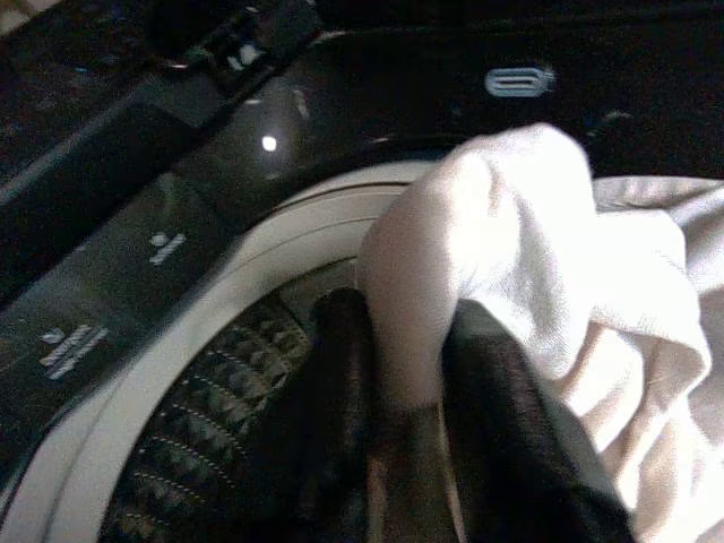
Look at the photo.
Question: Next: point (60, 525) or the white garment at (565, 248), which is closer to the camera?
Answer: The white garment at (565, 248).

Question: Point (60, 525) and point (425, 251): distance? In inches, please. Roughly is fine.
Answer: 18 in.

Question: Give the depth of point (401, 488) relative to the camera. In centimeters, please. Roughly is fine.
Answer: 8 cm.

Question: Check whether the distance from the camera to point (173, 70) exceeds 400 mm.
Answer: No.

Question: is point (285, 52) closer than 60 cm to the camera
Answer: Yes.

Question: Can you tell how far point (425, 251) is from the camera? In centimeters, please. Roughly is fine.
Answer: 8 cm.

